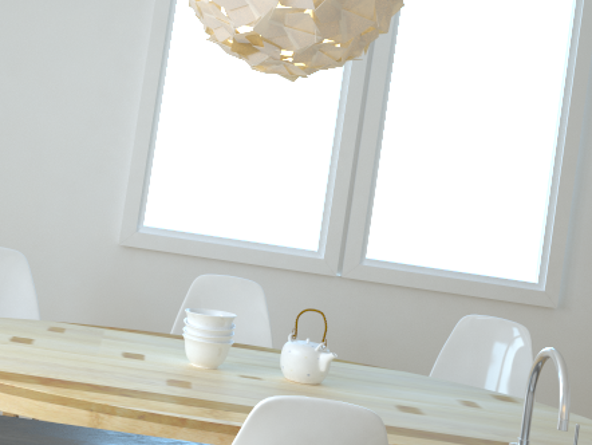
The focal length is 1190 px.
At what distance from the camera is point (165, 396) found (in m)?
3.01

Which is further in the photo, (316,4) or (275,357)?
(275,357)

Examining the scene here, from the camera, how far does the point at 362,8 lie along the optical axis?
3.12 metres

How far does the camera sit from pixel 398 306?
517 cm

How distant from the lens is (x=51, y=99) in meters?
4.94

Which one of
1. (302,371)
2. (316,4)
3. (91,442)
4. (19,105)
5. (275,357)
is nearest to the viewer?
(91,442)

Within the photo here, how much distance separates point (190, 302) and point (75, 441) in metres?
2.79

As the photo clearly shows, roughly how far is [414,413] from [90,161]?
2.18m

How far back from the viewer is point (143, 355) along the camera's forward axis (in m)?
3.51

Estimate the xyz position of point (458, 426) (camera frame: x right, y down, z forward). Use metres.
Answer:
(0.42, 0.53, 3.24)

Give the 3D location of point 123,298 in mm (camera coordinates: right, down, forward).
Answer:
(-729, 319, 5031)

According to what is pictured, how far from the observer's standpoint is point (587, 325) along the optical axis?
5.26 metres

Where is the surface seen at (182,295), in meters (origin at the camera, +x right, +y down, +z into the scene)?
(-0.48, 0.31, 5.06)

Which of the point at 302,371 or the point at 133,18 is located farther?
the point at 133,18

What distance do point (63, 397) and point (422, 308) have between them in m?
2.59

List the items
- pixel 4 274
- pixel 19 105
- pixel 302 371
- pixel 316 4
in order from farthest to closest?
pixel 19 105 → pixel 4 274 → pixel 302 371 → pixel 316 4

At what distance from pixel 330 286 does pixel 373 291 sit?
0.18 meters

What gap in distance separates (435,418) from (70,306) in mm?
2176

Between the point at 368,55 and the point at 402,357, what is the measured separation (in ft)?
4.24

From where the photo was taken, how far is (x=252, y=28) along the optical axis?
3085 mm

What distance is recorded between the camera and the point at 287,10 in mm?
3043

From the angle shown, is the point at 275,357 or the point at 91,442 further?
the point at 275,357

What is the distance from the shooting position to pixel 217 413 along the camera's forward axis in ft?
9.57
